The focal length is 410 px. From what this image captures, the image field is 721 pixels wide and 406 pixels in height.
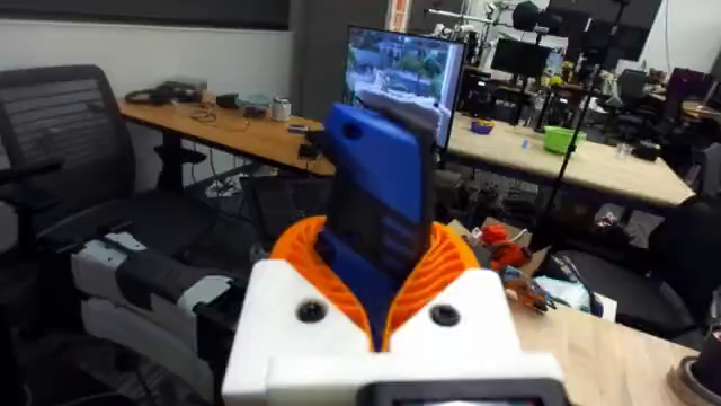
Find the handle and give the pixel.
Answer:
(377,214)

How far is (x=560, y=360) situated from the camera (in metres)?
0.693

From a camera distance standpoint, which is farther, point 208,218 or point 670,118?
point 670,118

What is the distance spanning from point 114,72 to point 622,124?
5989 millimetres

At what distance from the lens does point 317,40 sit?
10.303ft

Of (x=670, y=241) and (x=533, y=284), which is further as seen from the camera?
(x=670, y=241)

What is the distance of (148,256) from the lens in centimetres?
44.6

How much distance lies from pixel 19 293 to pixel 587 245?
257.2 centimetres

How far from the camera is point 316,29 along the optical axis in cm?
311.5

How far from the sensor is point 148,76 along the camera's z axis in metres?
2.096

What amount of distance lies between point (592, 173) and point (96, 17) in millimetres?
2387

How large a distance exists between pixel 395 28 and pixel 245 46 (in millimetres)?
1096

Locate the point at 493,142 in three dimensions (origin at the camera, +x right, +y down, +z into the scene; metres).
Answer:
(0.712, -0.298, 2.284)

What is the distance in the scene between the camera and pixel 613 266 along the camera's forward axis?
6.005ft

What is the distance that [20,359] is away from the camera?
1506 mm

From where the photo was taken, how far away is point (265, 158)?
1.539 meters

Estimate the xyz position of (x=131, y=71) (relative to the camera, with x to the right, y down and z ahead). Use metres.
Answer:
(-1.141, -0.609, 2.004)

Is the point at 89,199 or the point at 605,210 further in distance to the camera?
the point at 605,210
